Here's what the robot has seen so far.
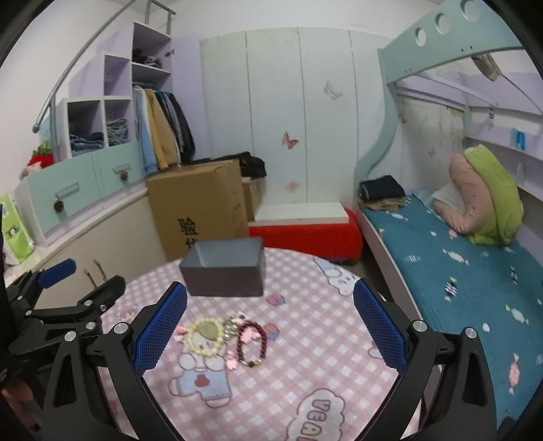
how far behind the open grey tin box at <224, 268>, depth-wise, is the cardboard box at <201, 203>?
646 mm
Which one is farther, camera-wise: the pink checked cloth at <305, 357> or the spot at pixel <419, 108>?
the spot at pixel <419, 108>
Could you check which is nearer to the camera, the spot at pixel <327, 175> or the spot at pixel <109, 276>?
the spot at pixel <109, 276>
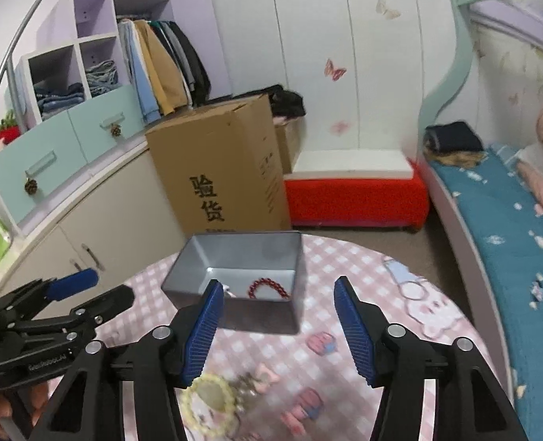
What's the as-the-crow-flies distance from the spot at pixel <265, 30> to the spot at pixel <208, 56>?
364 mm
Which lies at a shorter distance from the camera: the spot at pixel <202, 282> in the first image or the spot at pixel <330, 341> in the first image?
the spot at pixel <330, 341> in the first image
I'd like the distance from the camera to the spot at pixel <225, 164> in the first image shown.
1031 mm
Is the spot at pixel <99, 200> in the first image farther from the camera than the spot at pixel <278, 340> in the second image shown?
yes
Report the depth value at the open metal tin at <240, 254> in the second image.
311 mm
